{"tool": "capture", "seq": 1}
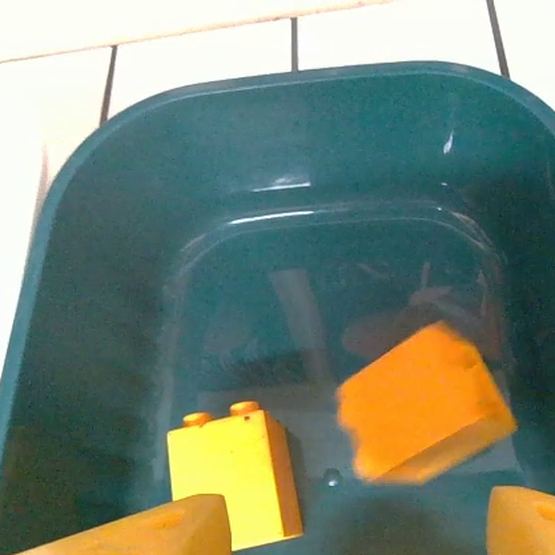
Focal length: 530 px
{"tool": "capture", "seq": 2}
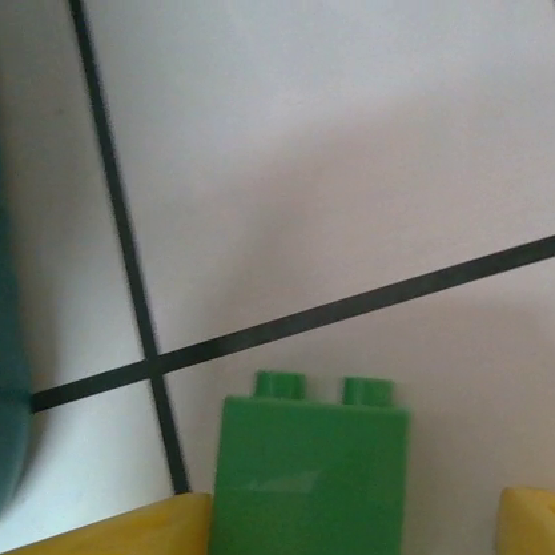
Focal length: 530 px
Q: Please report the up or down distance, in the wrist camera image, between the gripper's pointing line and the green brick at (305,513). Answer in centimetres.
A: up by 1.0 centimetres
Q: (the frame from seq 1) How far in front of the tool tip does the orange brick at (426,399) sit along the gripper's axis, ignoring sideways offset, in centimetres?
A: 7.2 centimetres
